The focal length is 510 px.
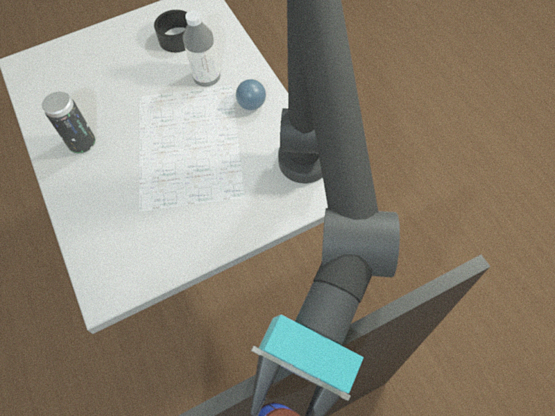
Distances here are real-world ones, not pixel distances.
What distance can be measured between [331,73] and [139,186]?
1.785ft

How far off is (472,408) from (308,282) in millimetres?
603

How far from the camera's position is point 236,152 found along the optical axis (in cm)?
106.7

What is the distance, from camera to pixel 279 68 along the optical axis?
2.11 meters

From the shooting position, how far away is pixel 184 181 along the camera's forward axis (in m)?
1.04

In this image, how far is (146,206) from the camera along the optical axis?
1.01 meters

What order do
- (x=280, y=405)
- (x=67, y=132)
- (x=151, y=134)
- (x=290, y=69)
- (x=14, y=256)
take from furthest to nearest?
(x=14, y=256), (x=151, y=134), (x=67, y=132), (x=290, y=69), (x=280, y=405)

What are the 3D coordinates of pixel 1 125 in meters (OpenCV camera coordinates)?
(-1.096, -0.329, 2.022)

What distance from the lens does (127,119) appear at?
1.12 meters

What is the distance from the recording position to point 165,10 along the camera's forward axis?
50.44 inches

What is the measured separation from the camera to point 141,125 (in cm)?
111.0

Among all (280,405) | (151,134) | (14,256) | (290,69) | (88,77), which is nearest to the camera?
(280,405)

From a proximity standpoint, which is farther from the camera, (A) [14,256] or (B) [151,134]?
(A) [14,256]

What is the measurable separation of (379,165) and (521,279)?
1.994ft

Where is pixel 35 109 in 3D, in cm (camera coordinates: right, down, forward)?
(-54.5, -22.2, 114.3)

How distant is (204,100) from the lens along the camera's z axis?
3.732 ft

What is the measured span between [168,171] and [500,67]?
1601 mm

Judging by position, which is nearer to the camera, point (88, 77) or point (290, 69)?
point (290, 69)

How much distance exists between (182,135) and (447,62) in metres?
1.42

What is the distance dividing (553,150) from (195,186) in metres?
1.46

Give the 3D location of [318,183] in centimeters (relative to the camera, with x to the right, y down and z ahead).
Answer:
(8.2, -5.0, 102.4)

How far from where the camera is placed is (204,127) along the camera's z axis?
3.611 feet

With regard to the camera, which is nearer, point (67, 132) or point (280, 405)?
point (280, 405)
